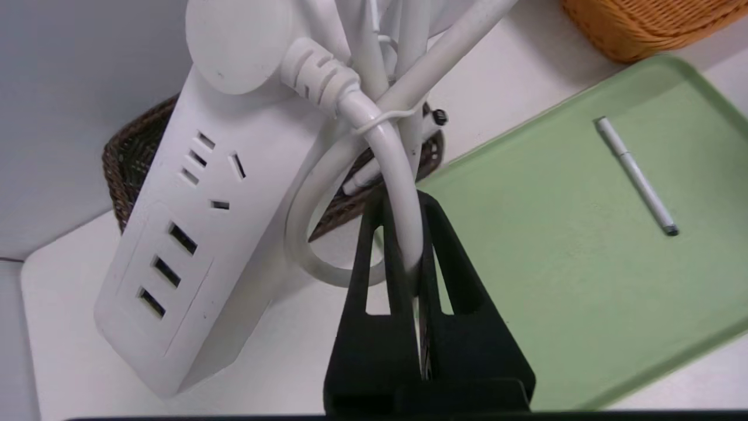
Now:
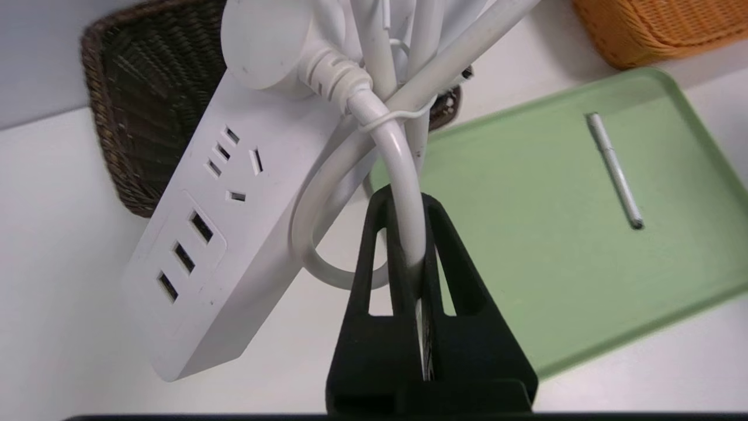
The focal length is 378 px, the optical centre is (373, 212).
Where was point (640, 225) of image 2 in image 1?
[675, 231]
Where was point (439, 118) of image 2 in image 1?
[427, 165]
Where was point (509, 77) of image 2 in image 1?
[504, 97]
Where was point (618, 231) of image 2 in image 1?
[649, 239]
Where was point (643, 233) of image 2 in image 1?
[679, 239]
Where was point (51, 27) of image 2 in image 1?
[81, 149]
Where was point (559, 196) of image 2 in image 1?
[576, 212]
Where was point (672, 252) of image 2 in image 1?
[720, 255]
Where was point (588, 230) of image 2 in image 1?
[614, 245]
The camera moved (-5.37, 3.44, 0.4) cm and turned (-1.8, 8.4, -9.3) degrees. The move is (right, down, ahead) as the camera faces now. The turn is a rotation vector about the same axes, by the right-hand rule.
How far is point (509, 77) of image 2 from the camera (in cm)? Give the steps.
Match in image 1: (504, 97)
Lens distortion: small
With the camera's turn undone = (504, 97) rotated by (1.8, -8.4, 9.3) degrees = (463, 107)
Shift in x = 463 - 509 = -46 px
Pixels from centre = 463 - 373 = 90 px
Depth = (focal length * move right - pixels from centre * move ahead) / shift = (378 * (-5.37) - 90 * 0.4) / (-46) = (-2029.86 - 36) / (-46) = -2065.86 / (-46) = 44.9 cm
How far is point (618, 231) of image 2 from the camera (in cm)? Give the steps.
Match in image 1: (649, 239)
Lens distortion: small
With the camera's turn undone = (649, 239) rotated by (1.8, -8.4, 9.3) degrees = (565, 261)
Shift in x = 565 - 618 = -53 px
Pixels from centre = 565 - 373 = 192 px
Depth = (focal length * move right - pixels from centre * move ahead) / shift = (378 * (-5.37) - 192 * 0.4) / (-53) = (-2029.86 - 76.8) / (-53) = -2106.66 / (-53) = 39.7 cm
